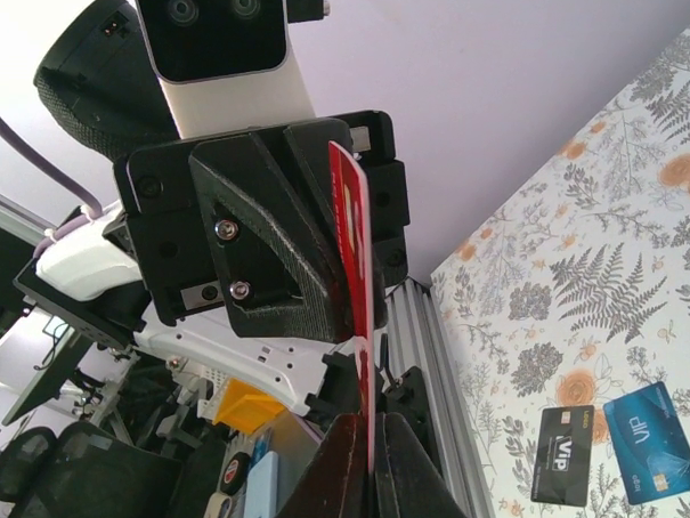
The spot at 236,266 appears at a camera distance of 6.1 inches.
The spot at 453,388 is at a depth of 22.9 inches.
Depth comparison of the spot at 457,16 and the spot at 382,425: the farther is the spot at 457,16.
Comparing the spot at 427,43 with the spot at 199,161, the nearer to the camera is the spot at 199,161.
The range from the camera to the spot at 38,228 is 31.7 inches.
Going straight from the spot at 236,266 to the spot at 382,425 covers 3.3 inches.
